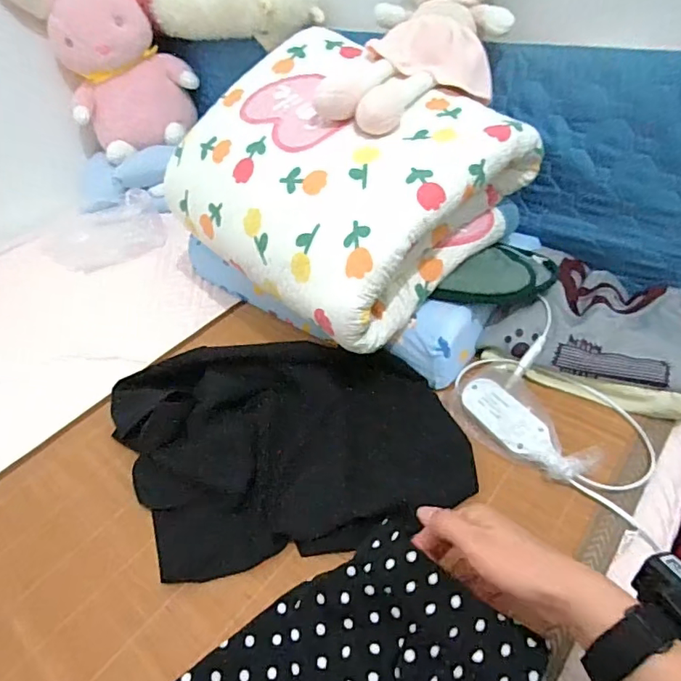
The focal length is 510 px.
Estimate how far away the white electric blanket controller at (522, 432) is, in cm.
57.0
